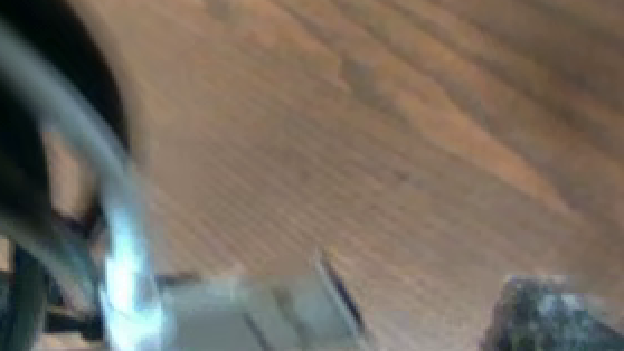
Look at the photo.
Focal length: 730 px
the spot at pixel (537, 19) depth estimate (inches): 10.6
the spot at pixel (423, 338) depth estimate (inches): 9.9
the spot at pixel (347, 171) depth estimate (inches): 11.0
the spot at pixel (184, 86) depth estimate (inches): 12.7
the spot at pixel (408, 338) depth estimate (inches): 9.9
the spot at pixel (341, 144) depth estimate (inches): 11.2
